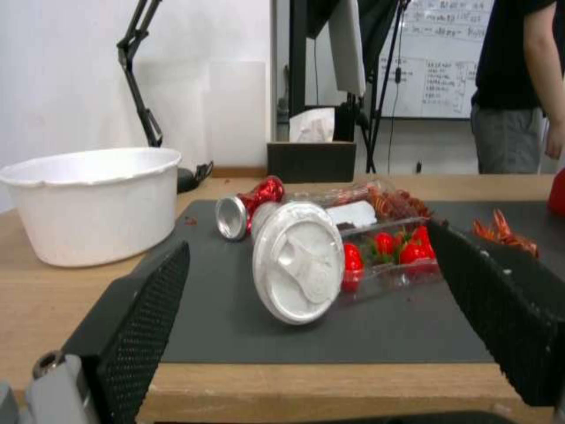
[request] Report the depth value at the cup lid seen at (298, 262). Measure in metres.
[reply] 0.265
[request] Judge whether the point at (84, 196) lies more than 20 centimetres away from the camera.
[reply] Yep.
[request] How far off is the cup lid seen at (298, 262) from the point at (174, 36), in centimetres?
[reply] 72.5
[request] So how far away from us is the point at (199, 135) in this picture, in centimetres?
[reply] 84.3
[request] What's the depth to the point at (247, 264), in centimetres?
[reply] 40.1
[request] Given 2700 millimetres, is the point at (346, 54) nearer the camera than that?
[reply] Yep.
